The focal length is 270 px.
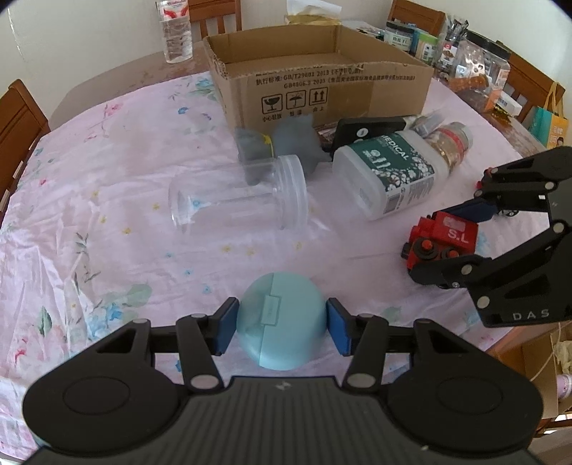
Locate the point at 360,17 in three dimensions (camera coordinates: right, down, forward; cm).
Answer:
(45.4, -130.2, 109.7)

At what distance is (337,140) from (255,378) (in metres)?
0.20

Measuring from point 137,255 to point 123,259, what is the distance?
0.044ft

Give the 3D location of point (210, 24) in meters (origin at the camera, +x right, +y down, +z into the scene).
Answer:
(-0.337, -1.001, 0.896)

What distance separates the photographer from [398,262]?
0.604ft

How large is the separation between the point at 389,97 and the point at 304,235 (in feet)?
0.66

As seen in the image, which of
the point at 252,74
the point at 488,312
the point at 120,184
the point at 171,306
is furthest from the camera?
the point at 120,184

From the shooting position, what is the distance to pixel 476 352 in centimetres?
6.1

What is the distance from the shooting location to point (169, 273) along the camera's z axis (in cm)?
17.9

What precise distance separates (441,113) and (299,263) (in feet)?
0.77

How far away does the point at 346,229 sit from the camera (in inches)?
7.84

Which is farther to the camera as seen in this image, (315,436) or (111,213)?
(111,213)

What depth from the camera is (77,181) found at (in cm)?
23.1

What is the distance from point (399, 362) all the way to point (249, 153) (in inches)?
7.11

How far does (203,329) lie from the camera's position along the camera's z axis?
0.10 meters

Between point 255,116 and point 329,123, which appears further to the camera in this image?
point 329,123

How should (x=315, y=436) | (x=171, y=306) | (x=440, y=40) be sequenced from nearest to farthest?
(x=315, y=436)
(x=171, y=306)
(x=440, y=40)

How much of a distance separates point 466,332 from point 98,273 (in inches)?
11.11

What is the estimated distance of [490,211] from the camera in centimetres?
14.5

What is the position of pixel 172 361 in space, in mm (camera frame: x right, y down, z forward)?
(-69, 76, 145)

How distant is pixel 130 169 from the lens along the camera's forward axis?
237 millimetres

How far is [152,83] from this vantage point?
380mm
